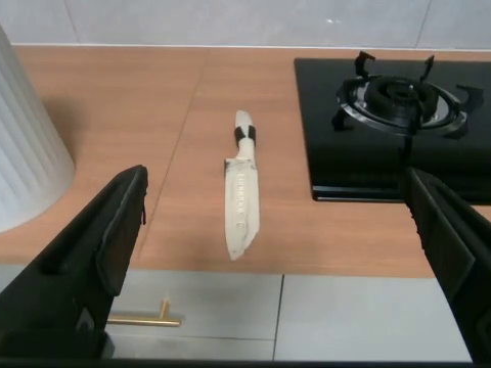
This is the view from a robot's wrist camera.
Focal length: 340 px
Which of the knife @ (242, 189) or the black stove @ (449, 118) would a right-to-left scan of the image pass over first?

the black stove

Which way should I push the knife @ (242, 189) to get it closer to the black stove @ (449, 118): right or left, from the camera's view?

right

If the robot collected items in top-down order as shown in the photo, which of the black stove @ (449, 118) or the knife @ (242, 189) would be collected later?

the knife

